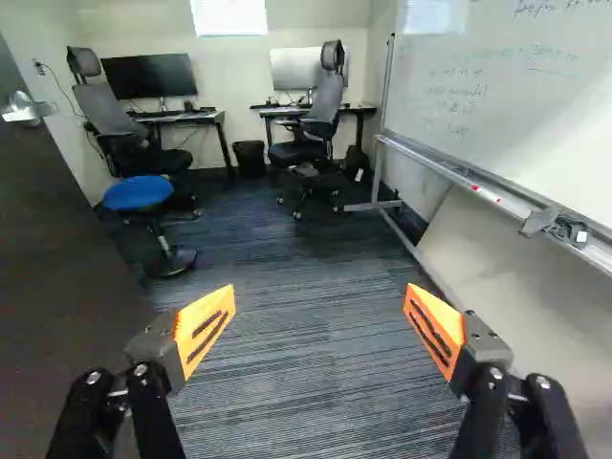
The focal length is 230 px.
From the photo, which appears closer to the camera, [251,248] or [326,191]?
[251,248]

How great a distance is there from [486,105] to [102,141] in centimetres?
223.1

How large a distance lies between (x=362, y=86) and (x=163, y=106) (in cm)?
226.2

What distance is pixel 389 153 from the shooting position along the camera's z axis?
7.344ft

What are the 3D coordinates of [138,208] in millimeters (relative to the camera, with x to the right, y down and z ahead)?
(-880, -153, 1127)

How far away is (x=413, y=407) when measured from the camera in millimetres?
849

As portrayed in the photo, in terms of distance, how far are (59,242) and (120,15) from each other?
9.444 feet

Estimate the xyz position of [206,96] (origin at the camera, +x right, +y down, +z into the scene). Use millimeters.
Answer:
(-1208, -1591, 2508)

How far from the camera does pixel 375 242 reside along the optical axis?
1.690m

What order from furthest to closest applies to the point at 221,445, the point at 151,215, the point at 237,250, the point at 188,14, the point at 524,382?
the point at 188,14 > the point at 237,250 > the point at 151,215 > the point at 221,445 > the point at 524,382

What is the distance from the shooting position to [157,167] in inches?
67.03

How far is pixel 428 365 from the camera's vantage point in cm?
97.0

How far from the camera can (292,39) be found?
2322mm

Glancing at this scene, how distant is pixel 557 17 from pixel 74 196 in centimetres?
133.9

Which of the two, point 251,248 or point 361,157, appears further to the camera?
point 361,157

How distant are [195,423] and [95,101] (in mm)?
2180

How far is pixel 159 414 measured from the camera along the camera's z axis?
8.5cm

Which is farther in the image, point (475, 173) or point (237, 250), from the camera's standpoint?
point (237, 250)

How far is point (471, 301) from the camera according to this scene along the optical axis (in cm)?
109.3

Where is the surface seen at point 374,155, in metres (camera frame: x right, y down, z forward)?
(0.682, -0.972, 2.629)

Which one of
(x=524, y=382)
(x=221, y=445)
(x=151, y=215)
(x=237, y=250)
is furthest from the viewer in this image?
(x=237, y=250)

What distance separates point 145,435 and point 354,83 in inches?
126.87

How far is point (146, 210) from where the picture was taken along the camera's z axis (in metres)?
1.204
